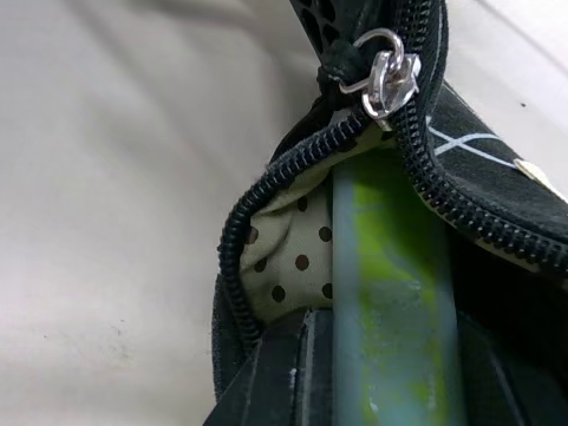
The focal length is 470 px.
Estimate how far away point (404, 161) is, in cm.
7.4
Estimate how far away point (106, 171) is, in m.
0.143
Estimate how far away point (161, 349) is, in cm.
13.5
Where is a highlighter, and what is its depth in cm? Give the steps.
Position in the image: (392, 332)
Endpoints: (334, 356), (458, 351)
Span in the image = sqrt((458 - 334)^2 + (356 - 351)^2) = 124 px
Real span ≈ 2.1 cm
Distance from the camera = focal length * real span / span in the image = 470 * 2.1 / 124 = 8.0 cm
